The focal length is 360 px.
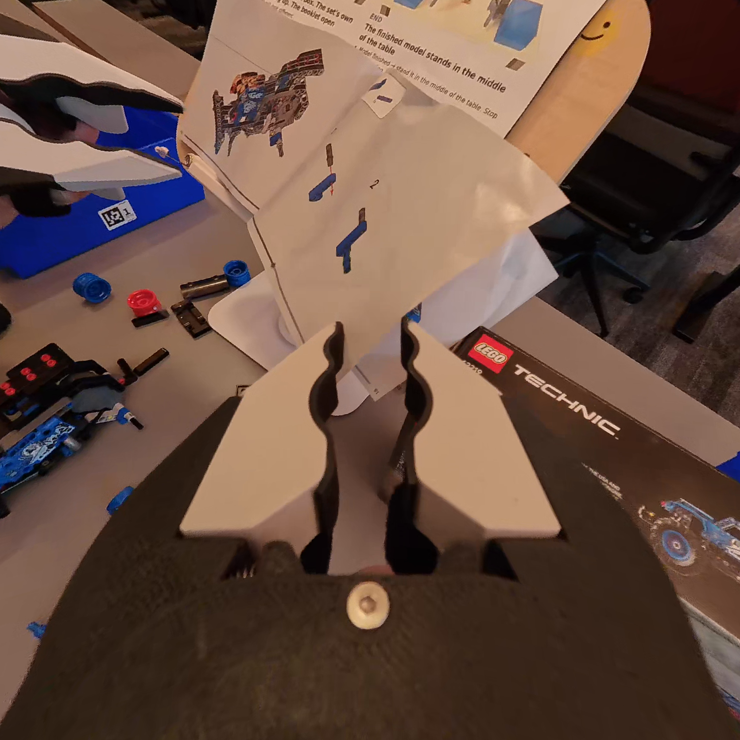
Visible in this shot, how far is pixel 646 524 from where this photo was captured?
0.160 m

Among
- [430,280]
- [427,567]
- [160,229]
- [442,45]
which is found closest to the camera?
[430,280]

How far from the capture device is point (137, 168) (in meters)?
0.211

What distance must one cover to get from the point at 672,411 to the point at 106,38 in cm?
132.1

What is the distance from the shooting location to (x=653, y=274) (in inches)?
66.34

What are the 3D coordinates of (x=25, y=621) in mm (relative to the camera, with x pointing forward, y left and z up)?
(275, 257, -187)

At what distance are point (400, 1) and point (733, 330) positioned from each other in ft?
6.599

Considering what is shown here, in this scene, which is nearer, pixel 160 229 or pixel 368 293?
pixel 368 293

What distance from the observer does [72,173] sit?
20.2 cm

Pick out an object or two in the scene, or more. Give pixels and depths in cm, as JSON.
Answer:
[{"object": "white stand", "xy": [242, 315], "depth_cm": 44.2}, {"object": "blue tray", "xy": [85, 232], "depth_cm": 46.5}]

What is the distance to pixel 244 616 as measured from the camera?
0.162 feet

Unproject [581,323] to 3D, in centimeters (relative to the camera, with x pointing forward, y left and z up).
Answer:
(147.8, -88.4, 19.9)

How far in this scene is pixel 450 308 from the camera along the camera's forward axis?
0.673 ft

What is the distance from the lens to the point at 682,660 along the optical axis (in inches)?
1.93

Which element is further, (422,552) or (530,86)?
(422,552)

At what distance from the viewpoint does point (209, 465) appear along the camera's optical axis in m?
0.075

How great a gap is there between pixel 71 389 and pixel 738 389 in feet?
6.430
